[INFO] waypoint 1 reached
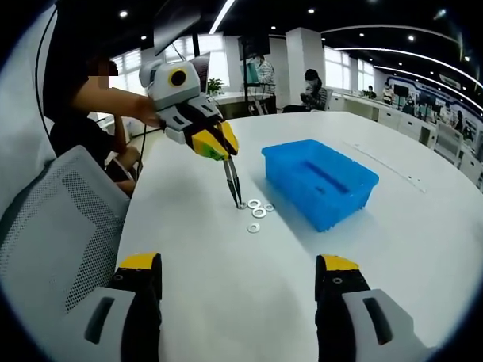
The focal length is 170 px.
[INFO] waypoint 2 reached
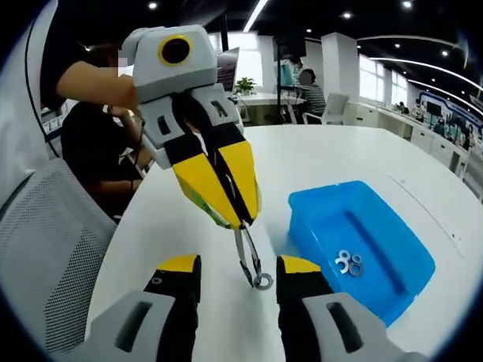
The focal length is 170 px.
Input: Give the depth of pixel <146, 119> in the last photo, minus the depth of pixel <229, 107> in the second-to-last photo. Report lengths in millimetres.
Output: -2615
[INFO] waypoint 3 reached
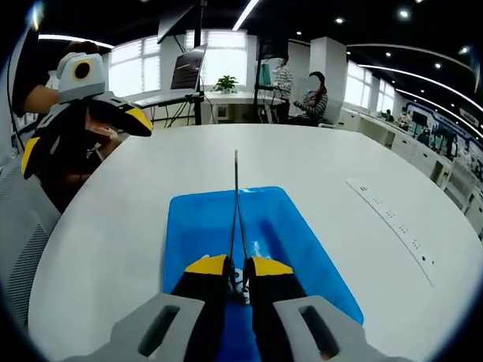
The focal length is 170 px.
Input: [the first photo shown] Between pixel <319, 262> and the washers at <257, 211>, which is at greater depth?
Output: washers at <257, 211>
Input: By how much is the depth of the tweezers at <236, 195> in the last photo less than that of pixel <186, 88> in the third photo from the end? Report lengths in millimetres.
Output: 35
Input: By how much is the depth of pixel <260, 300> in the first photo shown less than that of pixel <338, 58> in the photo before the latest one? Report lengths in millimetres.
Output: 2466
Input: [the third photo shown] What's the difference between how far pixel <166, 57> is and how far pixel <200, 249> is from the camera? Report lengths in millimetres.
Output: 2894
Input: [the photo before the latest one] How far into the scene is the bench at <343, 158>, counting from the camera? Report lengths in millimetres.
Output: 371
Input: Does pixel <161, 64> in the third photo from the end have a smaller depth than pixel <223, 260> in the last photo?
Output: no
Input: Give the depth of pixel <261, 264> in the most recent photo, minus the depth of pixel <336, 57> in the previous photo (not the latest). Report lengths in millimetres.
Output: -2561
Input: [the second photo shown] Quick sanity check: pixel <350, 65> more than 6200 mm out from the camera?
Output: no
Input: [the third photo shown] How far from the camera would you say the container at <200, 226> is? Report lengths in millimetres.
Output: 180
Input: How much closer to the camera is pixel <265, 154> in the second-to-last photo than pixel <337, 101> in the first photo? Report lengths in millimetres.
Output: 2045
